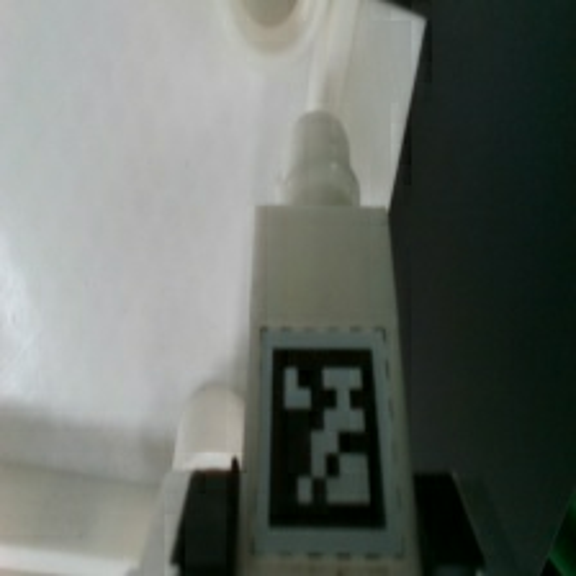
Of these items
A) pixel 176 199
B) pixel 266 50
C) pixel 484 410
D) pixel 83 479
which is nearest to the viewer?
pixel 266 50

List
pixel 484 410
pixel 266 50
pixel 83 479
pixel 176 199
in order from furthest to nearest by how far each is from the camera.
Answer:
pixel 484 410
pixel 83 479
pixel 176 199
pixel 266 50

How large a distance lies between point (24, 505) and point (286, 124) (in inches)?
5.35

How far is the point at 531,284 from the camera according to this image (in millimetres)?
186

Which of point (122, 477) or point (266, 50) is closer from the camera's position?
point (266, 50)

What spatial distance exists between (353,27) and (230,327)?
0.084 metres

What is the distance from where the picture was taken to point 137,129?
145mm

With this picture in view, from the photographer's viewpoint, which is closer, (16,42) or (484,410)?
(16,42)

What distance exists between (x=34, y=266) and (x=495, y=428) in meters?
0.210

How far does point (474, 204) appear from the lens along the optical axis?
17.2 centimetres

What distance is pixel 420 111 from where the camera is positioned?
0.158 metres

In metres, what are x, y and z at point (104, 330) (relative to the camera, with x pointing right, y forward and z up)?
(-0.075, 0.163, -0.011)

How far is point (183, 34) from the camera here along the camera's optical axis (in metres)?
0.139

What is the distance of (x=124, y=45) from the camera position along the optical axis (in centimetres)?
13.8

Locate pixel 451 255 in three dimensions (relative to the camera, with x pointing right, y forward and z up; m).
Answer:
(0.069, 0.176, 0.007)

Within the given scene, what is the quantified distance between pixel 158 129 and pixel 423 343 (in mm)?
124

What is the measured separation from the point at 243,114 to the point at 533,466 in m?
0.183

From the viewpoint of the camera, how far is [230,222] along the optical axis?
0.158 metres

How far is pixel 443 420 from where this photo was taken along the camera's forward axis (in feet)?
0.652

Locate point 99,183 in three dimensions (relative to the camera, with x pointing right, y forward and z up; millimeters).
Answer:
(-70, 148, 20)

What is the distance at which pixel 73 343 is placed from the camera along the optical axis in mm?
163

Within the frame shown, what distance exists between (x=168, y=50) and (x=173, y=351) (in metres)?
0.068

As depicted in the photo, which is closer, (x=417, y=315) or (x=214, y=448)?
(x=214, y=448)
